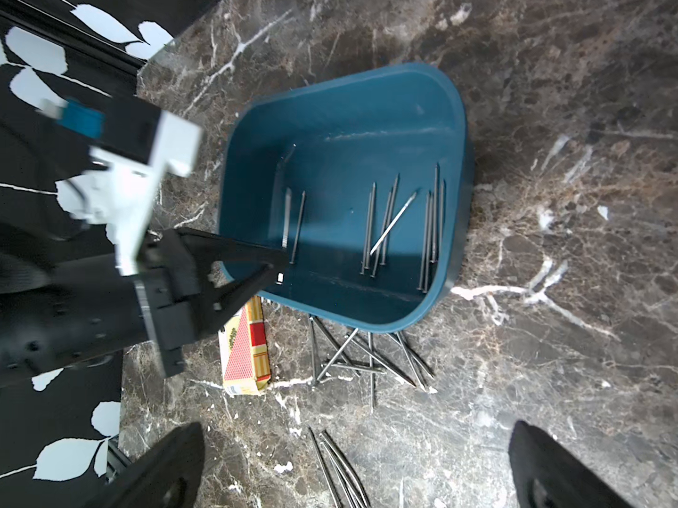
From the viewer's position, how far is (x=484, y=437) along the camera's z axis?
0.727 ft

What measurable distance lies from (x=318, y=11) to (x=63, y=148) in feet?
1.84

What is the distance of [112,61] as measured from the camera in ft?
2.15

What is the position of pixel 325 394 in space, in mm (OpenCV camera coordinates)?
(-12, 130, 315)

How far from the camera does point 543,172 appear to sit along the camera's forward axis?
207 mm

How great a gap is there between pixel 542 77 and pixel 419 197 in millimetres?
111

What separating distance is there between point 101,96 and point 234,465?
0.69 m

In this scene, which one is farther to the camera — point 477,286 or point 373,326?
point 477,286

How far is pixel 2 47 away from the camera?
559mm

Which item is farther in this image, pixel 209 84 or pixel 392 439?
pixel 209 84

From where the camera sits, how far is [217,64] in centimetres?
47.5

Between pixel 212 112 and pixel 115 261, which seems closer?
pixel 115 261

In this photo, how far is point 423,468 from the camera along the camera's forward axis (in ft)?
0.81

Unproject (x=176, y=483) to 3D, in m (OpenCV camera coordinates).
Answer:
(-0.041, 0.055, 0.082)

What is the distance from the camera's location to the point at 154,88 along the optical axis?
0.61 metres

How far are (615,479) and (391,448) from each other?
15.1 centimetres

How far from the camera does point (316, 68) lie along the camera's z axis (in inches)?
13.64

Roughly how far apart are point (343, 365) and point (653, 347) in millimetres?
219

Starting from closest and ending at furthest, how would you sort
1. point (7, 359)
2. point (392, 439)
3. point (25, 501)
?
point (7, 359)
point (392, 439)
point (25, 501)

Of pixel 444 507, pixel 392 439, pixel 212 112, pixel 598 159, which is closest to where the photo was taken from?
pixel 598 159

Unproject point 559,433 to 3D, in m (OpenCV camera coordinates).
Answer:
(0.141, 0.106, 0.194)

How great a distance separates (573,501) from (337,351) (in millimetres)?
251

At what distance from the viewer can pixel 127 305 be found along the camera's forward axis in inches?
7.58
